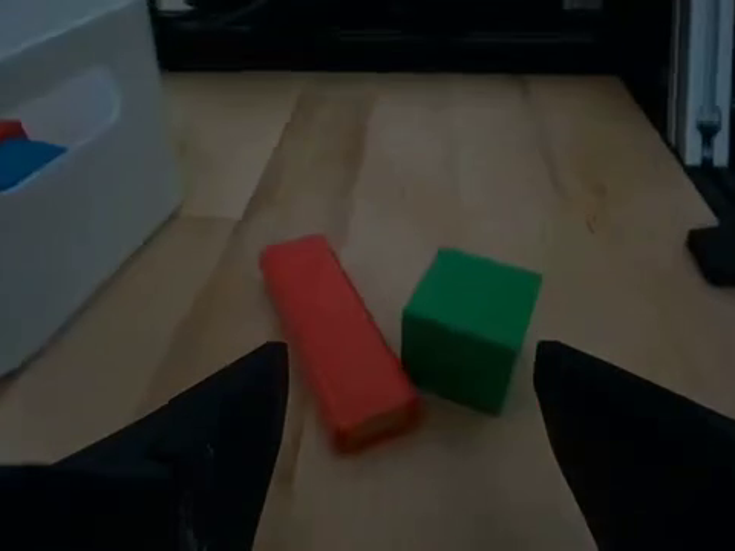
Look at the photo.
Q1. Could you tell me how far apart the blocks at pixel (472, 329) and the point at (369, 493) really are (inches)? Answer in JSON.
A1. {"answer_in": 1.9}

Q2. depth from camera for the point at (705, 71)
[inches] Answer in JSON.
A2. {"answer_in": 9.4}

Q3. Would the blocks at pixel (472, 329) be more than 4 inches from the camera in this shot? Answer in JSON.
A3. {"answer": true}

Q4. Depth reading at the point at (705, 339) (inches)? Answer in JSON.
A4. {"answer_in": 6.1}

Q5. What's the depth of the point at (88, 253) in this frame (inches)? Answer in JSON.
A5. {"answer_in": 6.5}

